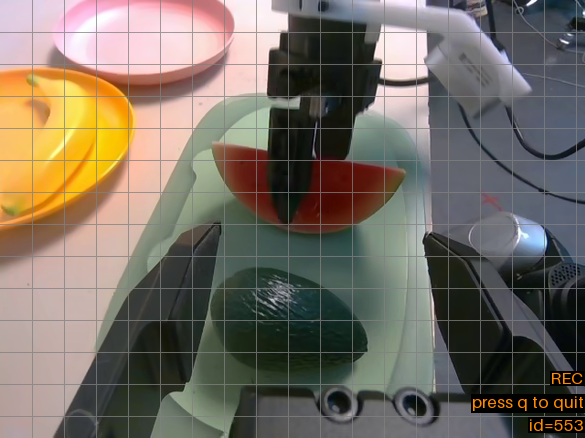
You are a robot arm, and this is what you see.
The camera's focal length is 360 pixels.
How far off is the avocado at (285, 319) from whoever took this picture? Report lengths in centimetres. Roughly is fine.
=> 16 cm.
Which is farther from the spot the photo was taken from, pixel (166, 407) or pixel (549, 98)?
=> Pixel (549, 98).
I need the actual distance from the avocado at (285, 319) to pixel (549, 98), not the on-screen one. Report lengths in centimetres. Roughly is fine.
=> 214 cm.
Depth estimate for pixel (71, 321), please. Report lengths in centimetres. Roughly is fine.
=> 22 cm.
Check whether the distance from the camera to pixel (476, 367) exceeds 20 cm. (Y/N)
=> N.
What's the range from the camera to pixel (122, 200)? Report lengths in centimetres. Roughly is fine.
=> 28 cm.
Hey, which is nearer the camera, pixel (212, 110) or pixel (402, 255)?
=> Pixel (402, 255).
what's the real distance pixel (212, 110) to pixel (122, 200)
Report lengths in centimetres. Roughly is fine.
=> 13 cm.
